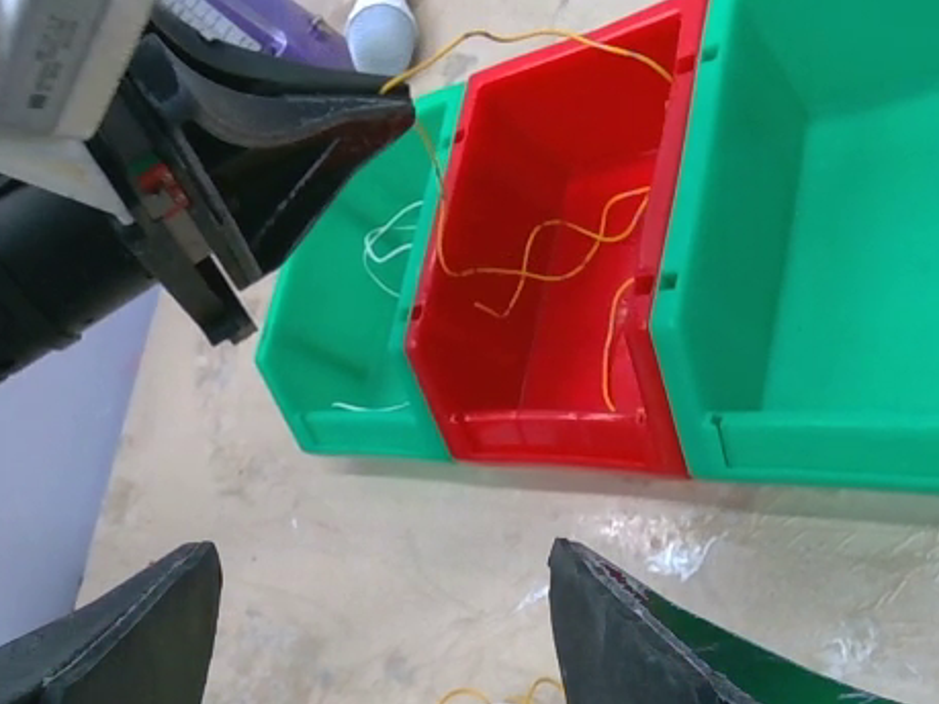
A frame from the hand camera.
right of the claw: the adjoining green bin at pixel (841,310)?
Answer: yep
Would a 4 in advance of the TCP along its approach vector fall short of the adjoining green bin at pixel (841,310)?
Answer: yep
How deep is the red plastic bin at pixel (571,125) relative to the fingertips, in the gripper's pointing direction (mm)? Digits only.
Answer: 285
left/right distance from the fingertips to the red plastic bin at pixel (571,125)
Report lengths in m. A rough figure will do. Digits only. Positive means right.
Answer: 0.09
